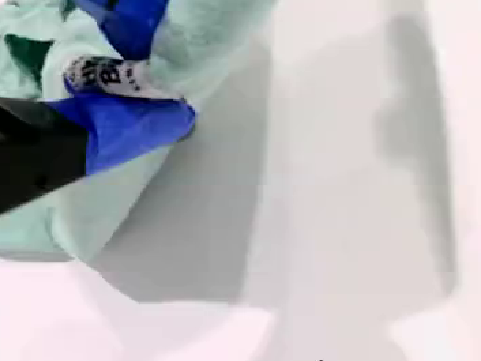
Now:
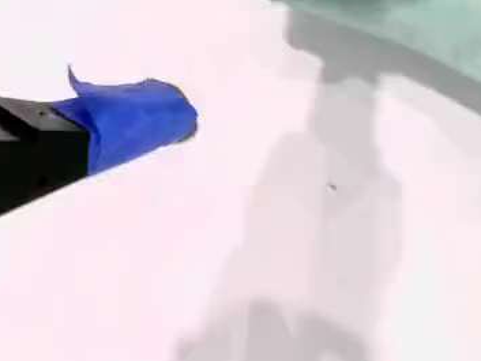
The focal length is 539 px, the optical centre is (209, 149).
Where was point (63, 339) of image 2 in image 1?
out of view
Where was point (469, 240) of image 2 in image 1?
out of view
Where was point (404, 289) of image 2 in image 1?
out of view
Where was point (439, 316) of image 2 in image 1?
out of view
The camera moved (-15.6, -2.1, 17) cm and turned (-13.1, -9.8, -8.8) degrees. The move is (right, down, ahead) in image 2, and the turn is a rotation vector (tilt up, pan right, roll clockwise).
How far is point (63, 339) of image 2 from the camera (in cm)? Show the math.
In image 1: out of view, so can't triangulate
Depth ≈ 17.2 cm
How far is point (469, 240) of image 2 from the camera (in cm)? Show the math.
In image 1: out of view, so can't triangulate
Depth ≈ 11.1 cm
